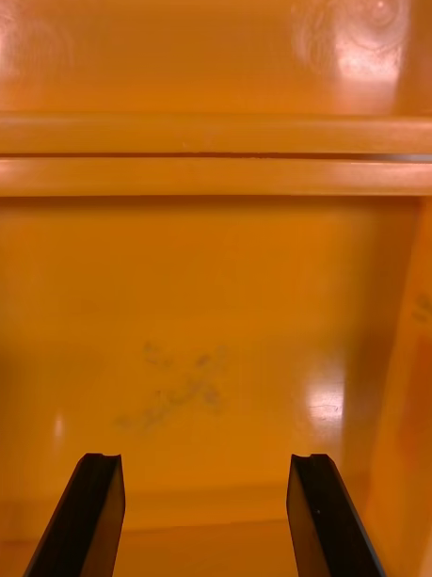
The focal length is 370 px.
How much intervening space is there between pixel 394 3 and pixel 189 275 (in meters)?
0.186

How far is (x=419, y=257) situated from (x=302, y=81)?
0.437ft

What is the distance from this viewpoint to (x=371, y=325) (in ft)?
0.856

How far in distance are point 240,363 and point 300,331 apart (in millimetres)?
47

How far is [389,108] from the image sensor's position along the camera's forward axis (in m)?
0.215

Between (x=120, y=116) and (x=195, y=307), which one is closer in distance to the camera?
(x=120, y=116)

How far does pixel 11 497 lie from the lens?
0.273 m

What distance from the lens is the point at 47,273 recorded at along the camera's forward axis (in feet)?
0.728

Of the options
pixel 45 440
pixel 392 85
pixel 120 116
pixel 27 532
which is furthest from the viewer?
pixel 27 532

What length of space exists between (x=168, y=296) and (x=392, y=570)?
0.269 m

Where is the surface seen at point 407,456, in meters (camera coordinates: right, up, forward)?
(0.137, -0.120, 0.267)

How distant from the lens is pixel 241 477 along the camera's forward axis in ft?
0.961

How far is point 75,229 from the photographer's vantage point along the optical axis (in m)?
0.216

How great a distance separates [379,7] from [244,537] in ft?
1.229

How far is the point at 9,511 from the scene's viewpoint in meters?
0.277

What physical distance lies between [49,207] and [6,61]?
7.5 cm

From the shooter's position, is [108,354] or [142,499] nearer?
[108,354]

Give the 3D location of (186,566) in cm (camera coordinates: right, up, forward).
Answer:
(-2.2, -21.1, 28.1)

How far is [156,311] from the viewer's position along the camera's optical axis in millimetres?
238

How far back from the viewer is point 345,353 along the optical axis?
10.47 inches

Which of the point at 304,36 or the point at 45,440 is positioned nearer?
the point at 304,36

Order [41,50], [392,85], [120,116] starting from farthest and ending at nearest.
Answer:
[392,85] → [41,50] → [120,116]

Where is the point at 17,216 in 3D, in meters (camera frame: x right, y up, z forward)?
(-0.114, 0.042, 0.209)
